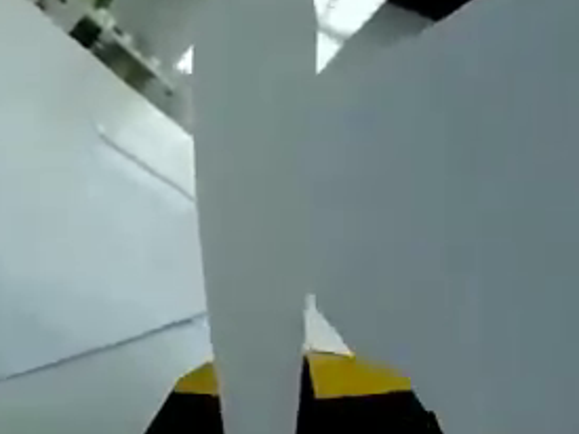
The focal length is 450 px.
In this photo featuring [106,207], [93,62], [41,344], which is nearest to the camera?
[41,344]

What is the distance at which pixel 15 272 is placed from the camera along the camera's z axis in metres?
0.15

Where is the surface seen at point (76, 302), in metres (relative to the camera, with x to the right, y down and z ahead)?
(-0.092, 0.040, 0.176)

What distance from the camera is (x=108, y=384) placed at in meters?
0.15

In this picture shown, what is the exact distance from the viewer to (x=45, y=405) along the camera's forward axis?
0.11 metres

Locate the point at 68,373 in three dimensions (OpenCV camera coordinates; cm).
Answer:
(-7.6, 5.8, 13.6)

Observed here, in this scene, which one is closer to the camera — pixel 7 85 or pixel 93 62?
pixel 7 85

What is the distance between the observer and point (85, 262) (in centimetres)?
21.0

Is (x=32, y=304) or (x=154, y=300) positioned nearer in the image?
(x=32, y=304)

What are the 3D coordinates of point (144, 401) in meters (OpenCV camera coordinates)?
(-0.056, 0.074, 0.158)

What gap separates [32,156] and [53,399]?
18.4 cm

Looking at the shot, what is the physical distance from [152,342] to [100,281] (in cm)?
4.1

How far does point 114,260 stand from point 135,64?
11.909ft

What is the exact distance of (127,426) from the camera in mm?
137

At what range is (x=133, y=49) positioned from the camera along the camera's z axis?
3.20 m

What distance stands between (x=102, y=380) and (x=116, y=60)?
3938 millimetres

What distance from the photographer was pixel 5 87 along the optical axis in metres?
0.29

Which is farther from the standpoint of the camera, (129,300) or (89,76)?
(89,76)

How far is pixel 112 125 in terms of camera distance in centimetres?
51.8

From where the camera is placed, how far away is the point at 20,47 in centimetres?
41.9

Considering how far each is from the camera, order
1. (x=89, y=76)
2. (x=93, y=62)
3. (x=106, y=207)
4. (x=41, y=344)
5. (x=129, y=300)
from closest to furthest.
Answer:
(x=41, y=344) < (x=129, y=300) < (x=106, y=207) < (x=89, y=76) < (x=93, y=62)

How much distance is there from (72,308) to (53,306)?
12 millimetres
